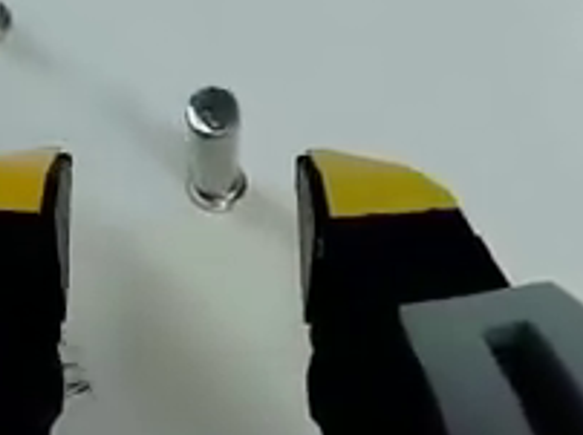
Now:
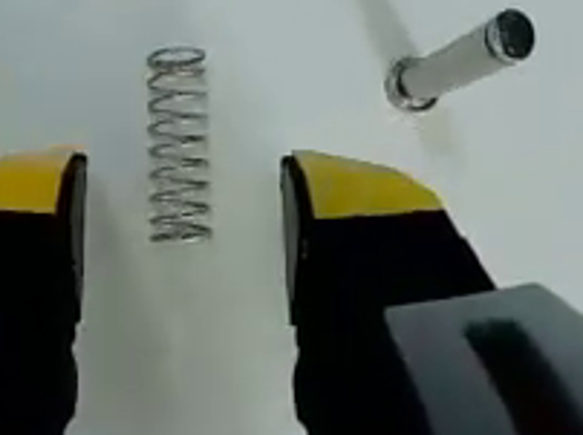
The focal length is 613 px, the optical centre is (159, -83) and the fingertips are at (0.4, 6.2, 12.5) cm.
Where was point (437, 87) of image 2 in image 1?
[229, 176]
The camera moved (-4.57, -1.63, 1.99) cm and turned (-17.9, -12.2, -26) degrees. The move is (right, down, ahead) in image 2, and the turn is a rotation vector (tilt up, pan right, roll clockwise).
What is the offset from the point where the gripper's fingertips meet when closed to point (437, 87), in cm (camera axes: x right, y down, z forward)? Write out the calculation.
Match in image 1: (229, 176)
Lens distortion: too large to triangulate
Depth: about 14.6 cm
Right of the camera: about 7.4 cm
Down from the camera: about 4.5 cm
Offset = (right, down, depth) - fingertips = (7.4, 4.5, 14.6) - (0.4, 6.2, 12.5) = (7.0, -1.7, 2.1) cm
Between the fingers? no
